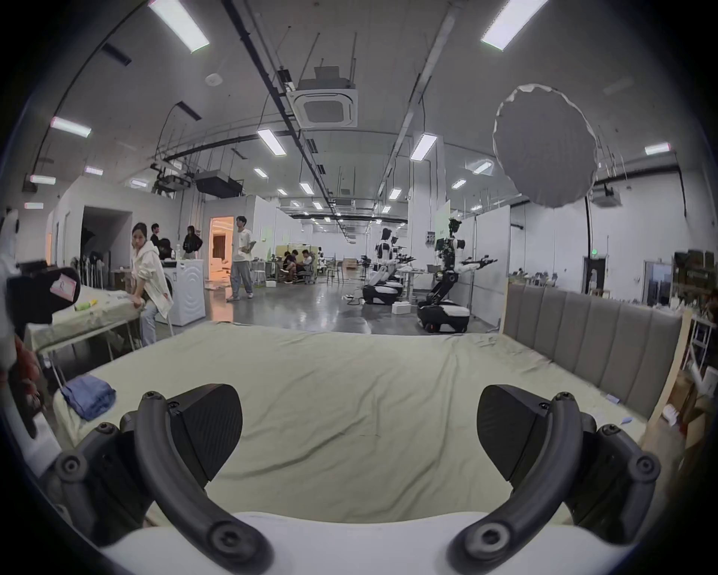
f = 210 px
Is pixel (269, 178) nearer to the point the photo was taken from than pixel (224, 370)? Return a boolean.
false

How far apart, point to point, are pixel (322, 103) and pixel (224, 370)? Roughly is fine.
approximately 3.6 m

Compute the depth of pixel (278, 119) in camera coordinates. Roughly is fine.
approximately 4.5 m

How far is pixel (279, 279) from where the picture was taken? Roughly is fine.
approximately 6.9 m

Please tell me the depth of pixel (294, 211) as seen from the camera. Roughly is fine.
approximately 8.3 m

